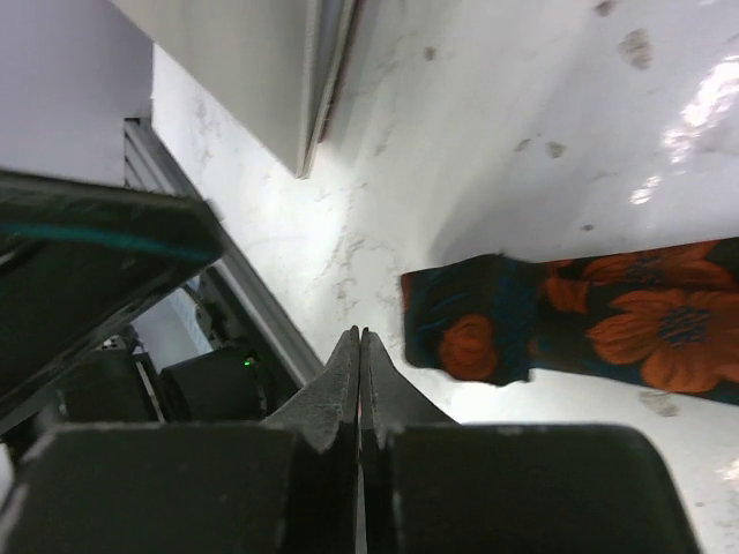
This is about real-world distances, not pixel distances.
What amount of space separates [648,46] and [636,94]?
12mm

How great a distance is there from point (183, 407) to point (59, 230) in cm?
22.9

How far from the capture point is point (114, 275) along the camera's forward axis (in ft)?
0.313

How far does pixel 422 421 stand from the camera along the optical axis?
0.077 metres

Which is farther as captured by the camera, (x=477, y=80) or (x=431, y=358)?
(x=477, y=80)

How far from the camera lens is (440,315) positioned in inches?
5.27

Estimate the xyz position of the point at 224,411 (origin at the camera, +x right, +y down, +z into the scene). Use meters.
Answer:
(-0.096, 0.090, 0.303)

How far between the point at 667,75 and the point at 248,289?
28.6cm

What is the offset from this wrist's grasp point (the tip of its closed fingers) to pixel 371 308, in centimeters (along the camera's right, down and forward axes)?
(0.4, -0.5, 8.7)

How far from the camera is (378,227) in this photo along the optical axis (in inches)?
8.55

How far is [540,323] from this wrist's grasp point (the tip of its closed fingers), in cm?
6.0

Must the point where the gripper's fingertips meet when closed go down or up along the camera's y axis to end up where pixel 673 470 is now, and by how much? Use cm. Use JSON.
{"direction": "down", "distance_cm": 4.0}

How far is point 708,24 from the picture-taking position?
0.363 feet

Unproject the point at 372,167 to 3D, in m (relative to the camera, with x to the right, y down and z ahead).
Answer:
(0.002, -0.051, 0.211)

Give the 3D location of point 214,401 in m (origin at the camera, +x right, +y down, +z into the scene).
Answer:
(-0.102, 0.082, 0.299)

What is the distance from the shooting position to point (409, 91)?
0.605 feet

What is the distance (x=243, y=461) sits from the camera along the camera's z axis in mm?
33

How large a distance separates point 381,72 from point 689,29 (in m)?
0.113

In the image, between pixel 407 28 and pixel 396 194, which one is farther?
pixel 396 194

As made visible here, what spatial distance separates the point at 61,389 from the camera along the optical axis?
247 mm

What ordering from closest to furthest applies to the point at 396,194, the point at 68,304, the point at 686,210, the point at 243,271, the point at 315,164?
the point at 68,304
the point at 686,210
the point at 396,194
the point at 315,164
the point at 243,271

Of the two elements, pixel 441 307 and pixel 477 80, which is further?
pixel 477 80

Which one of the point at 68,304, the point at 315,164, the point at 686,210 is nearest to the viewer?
the point at 68,304

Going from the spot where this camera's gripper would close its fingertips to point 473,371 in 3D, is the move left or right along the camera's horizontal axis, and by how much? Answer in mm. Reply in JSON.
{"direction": "right", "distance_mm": 30}

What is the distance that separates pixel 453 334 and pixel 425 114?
0.098 m

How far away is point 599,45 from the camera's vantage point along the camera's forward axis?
129mm
